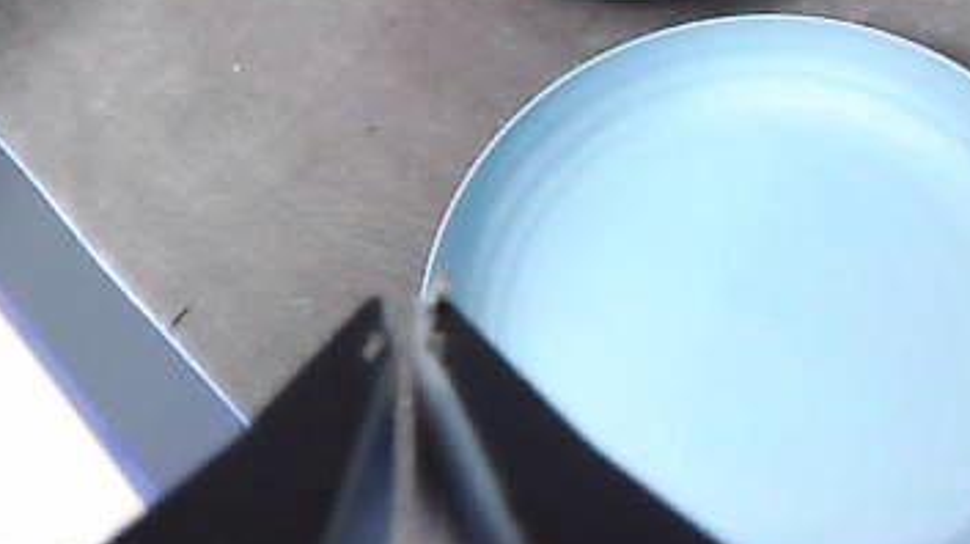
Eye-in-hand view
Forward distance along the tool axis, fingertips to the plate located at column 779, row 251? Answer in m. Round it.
roughly 0.23 metres
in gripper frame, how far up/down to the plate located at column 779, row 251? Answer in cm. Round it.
11 centimetres down
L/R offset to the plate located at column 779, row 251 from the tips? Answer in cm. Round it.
12 centimetres right
